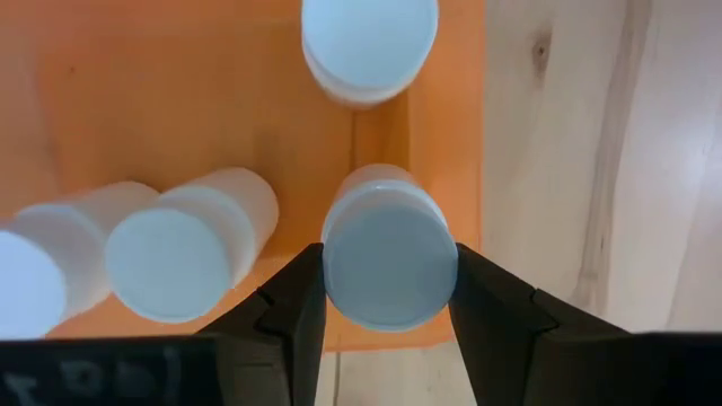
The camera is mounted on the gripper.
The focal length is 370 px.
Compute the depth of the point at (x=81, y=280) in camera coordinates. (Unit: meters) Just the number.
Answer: 0.111
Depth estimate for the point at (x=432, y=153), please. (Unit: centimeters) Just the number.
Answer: 17.5
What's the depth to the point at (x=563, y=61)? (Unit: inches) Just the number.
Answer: 6.7
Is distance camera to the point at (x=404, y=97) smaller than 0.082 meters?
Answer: No.
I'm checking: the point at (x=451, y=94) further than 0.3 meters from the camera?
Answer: No.
